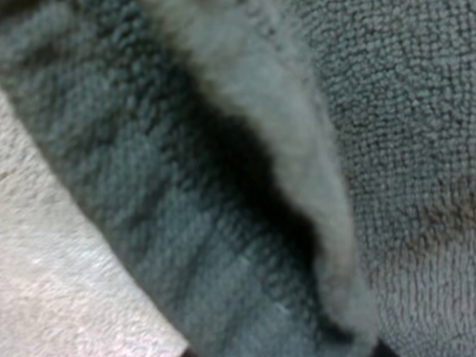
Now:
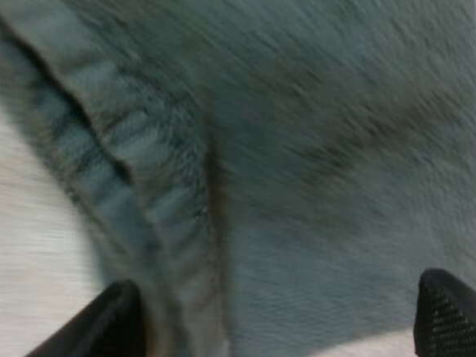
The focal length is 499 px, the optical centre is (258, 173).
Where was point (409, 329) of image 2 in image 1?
out of view
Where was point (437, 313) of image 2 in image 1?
on the gripper
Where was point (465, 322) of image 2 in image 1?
on the gripper
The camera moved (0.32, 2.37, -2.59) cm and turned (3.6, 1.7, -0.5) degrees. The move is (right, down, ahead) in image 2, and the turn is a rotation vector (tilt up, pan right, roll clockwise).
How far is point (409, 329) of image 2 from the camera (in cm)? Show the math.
Match in image 1: out of view, so can't triangulate
Estimated depth ≈ 18.2 cm
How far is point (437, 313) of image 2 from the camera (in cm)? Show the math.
Match in image 1: it moves with the camera, so can't triangulate
Estimated depth ≈ 9.0 cm
